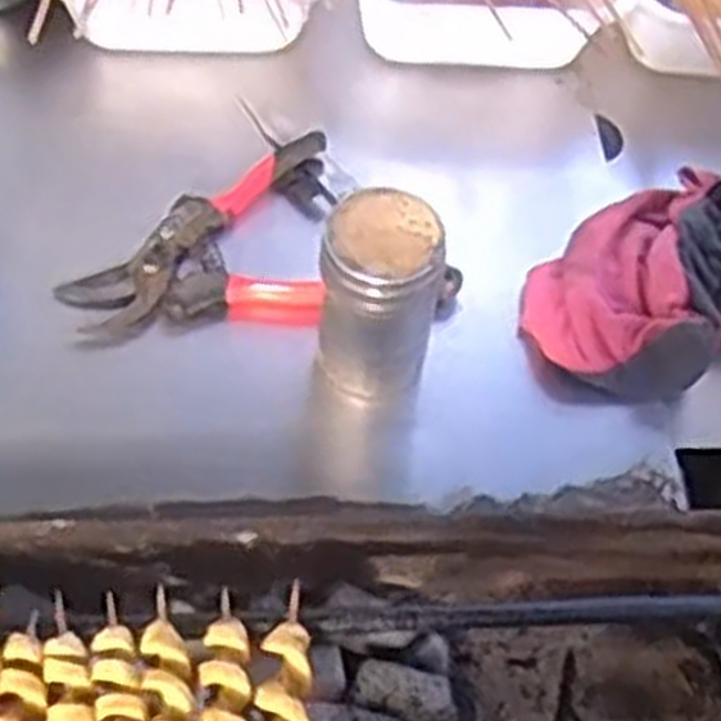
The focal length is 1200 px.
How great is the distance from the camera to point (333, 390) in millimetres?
699

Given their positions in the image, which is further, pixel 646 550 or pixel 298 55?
pixel 298 55

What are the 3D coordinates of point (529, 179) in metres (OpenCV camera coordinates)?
(0.120, -0.128, 0.851)

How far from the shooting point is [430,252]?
0.609m

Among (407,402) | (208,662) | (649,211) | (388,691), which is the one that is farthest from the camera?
(649,211)

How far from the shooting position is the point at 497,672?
0.665m

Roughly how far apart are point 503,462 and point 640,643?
0.130 m

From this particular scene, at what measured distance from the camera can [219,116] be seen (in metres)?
0.809

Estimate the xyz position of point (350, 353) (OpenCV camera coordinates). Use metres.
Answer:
(-0.005, -0.004, 0.665)

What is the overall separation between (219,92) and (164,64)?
0.147 ft

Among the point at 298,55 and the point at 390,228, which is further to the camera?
the point at 298,55

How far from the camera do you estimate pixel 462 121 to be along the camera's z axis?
838mm

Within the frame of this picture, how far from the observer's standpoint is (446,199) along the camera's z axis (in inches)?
31.67

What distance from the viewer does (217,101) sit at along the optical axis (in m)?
0.812

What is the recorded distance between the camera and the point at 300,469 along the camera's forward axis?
69.6cm

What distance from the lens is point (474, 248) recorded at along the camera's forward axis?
0.803m

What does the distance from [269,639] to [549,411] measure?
228mm

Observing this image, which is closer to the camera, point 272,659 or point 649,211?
point 272,659

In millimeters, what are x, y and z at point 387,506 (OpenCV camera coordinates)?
(15, 81, 664)

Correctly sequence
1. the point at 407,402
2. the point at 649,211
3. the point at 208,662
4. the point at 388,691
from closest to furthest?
the point at 208,662
the point at 388,691
the point at 407,402
the point at 649,211

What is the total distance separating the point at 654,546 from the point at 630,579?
3.9 cm

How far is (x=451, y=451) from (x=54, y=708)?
10.05 inches

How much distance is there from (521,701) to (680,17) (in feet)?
1.465
